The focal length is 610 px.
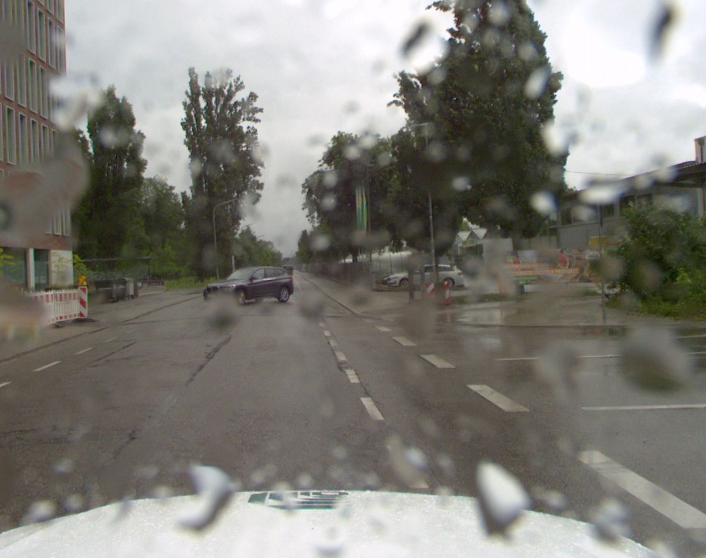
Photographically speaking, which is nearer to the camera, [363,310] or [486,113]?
[363,310]

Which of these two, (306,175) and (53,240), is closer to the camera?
(53,240)

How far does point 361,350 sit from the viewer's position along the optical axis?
1054 cm

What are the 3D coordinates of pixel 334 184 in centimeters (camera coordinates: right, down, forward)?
(-177, -734, 4804)

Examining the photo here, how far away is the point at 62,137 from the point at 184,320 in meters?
26.5

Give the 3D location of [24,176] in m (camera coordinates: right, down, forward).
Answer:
(-18.08, -5.52, 31.56)

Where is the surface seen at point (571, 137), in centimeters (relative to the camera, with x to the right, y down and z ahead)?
(809, -530, 2407)

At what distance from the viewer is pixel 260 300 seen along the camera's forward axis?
2475 cm

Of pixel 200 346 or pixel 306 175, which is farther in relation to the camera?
pixel 306 175

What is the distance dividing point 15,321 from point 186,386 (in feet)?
35.2

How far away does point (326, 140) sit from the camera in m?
50.4

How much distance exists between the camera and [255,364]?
889 centimetres

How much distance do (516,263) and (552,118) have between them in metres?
5.28

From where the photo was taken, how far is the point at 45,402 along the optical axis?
6.55m

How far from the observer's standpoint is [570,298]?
20.3m

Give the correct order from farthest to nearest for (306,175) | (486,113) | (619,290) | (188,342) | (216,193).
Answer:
(216,193)
(306,175)
(486,113)
(619,290)
(188,342)

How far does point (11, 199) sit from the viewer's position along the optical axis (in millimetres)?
30333

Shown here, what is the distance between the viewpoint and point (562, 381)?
7.72m

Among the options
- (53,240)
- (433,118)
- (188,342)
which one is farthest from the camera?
(53,240)

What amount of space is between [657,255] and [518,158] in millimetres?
6144

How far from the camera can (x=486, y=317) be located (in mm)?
16723

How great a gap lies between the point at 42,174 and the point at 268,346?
29.1 metres

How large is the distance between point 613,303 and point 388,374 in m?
12.3
